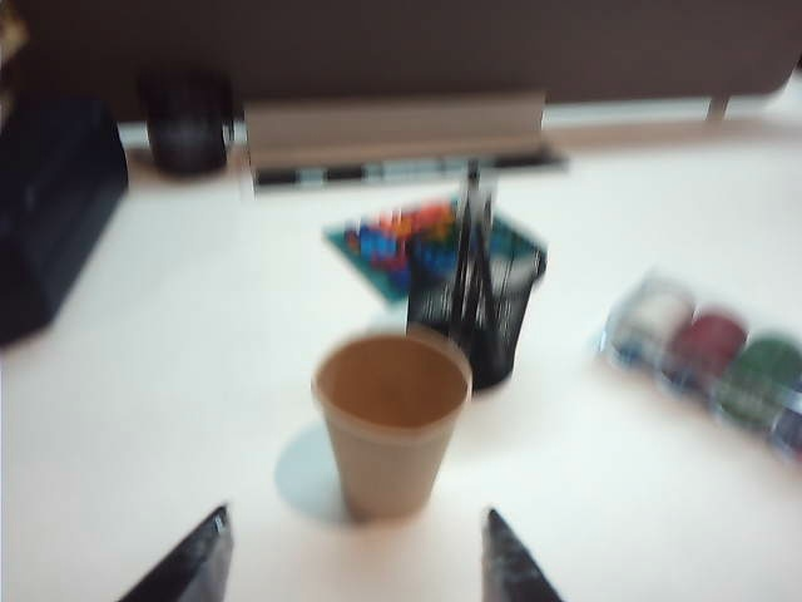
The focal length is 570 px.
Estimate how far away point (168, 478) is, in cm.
32.8
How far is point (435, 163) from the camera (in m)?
0.670
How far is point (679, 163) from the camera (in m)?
0.709
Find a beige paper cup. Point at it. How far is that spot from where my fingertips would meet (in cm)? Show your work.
Where the fingertips would meet: at (356, 530), depth ≈ 9.5 cm
Beige paper cup: at (391, 391), depth ≈ 32.3 cm
Forward = object depth - fingertip depth = 32.3 - 9.5 = 22.8 cm
Right of the fingertips ≈ -0.2 cm
Down from the fingertips ≈ 1.3 cm
Distance = √(forward² + right² + down²) = √(22.8² + (-0.2)² + 1.3²) = 22.8 cm
